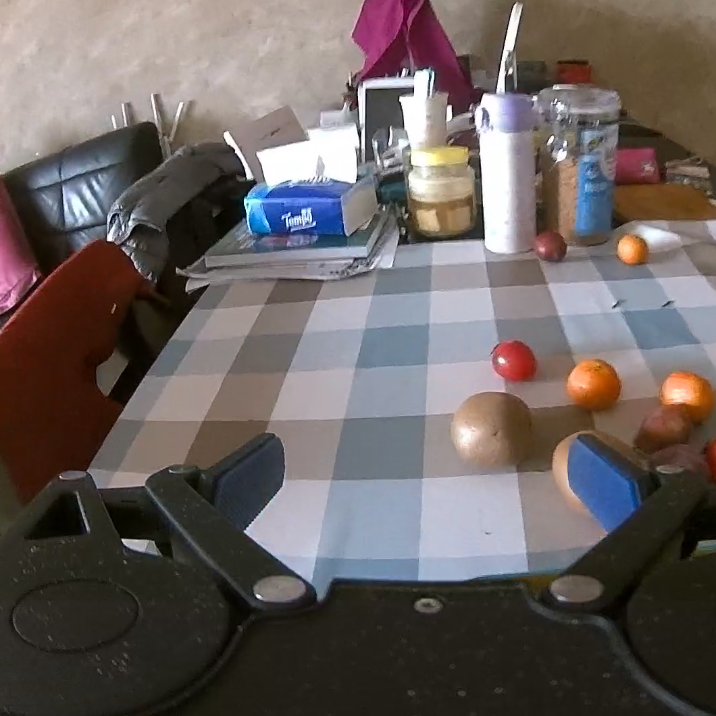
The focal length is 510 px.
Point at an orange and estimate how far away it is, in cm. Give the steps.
Pixel: (593, 387)
Edges: (594, 359), (594, 410)
Span in the image = 410 - 359 = 51 px
True span ≈ 3.9 cm
Distance from the camera = focal length · true span / span in the image = 510 · 3.9 / 51 = 39.0 cm
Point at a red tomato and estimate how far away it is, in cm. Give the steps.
Pixel: (514, 362)
Edges: (491, 361), (536, 361)
Span in the image = 536 - 491 = 45 px
True span ≈ 3.7 cm
Distance from the camera = focal length · true span / span in the image = 510 · 3.7 / 45 = 41.9 cm
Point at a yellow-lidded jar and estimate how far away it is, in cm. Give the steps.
Pixel: (443, 210)
Edges: (436, 148), (445, 237)
Span in the image = √((445 - 436)² + (237 - 148)²) = 89 px
True span ≈ 11.9 cm
Distance from the camera = focal length · true span / span in the image = 510 · 11.9 / 89 = 68.2 cm
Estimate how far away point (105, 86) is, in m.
1.535
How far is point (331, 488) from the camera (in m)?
0.336
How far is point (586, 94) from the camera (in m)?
0.537
